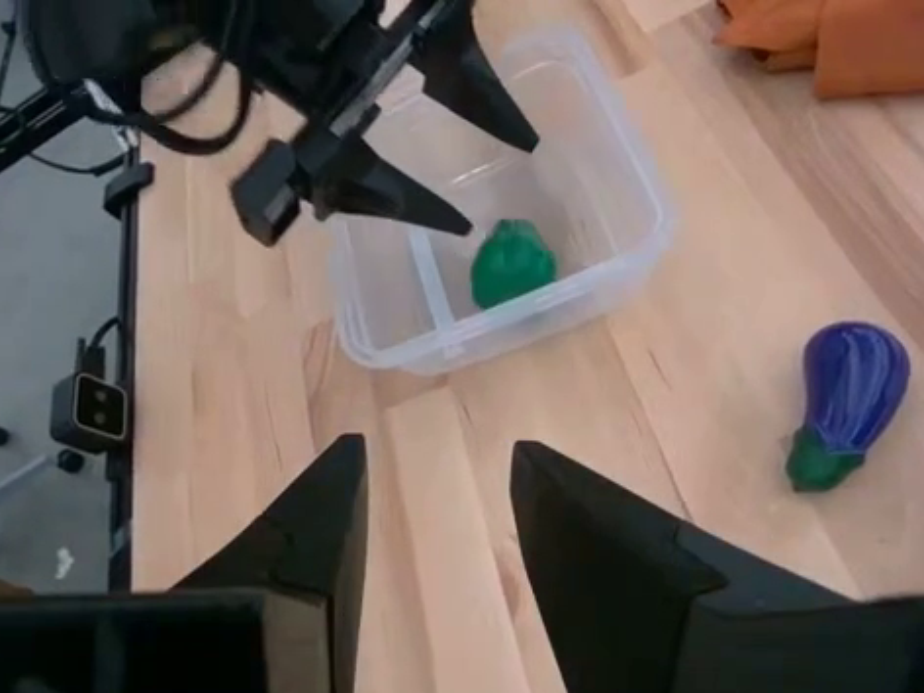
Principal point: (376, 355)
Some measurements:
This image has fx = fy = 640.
Operator: From the gripper camera's point of view, where exactly is the purple eggplant? Please answer with x, y, z in cm using the axes x right, y down, z forward.
Robot: (19.6, 0.1, 25.5)
